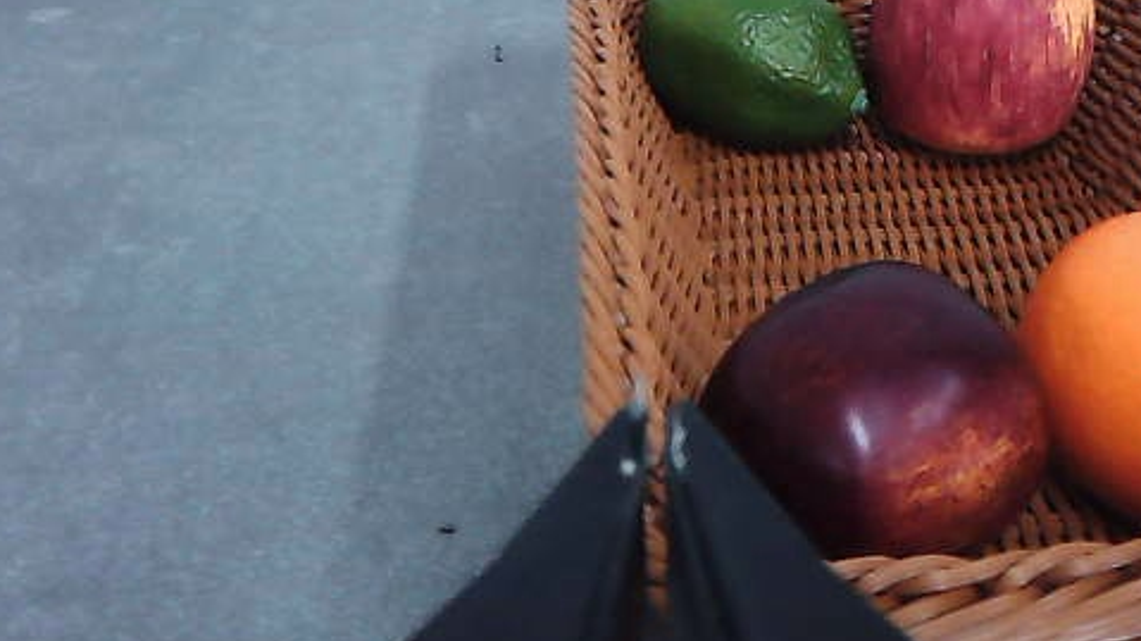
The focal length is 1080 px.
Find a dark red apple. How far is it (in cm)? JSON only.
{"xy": [877, 399], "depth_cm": 19.7}
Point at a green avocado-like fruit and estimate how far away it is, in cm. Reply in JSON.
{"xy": [749, 65], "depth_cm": 34.6}
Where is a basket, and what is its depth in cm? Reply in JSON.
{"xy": [696, 227], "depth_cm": 33.1}
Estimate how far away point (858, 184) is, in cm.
35.8
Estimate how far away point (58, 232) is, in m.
0.361
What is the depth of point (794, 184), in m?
0.357
